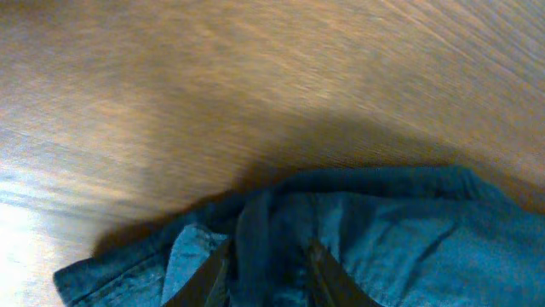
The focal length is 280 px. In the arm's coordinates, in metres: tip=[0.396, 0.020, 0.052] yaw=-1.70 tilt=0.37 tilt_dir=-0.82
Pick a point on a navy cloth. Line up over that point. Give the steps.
Navy cloth: pixel (436, 243)
Going straight down, the gripper lands at: (247, 200)
Offset right in the image ≈ 0.113 m
Offset up in the image ≈ -0.031 m
Image right, in the arm's axes = (cos(yaw), sin(yaw)) = (cos(-1.70), sin(-1.70)) = (-0.129, -0.992)
Image up, in the arm's axes = (-sin(yaw), cos(yaw)) = (0.992, -0.129)
Move = offset right · image right + offset up · image up = 0.113 · (-0.129, -0.992) + (-0.031) · (0.992, -0.129) = (-0.045, -0.108) m
Target = tip + move = (0.396, 0.020) + (-0.045, -0.108) = (0.351, -0.088) m
Distance to move = √((-0.045)² + (-0.108)²) = 0.117 m
Lined up already (within 0.02 m)? 0.117 ≥ 0.02, so no
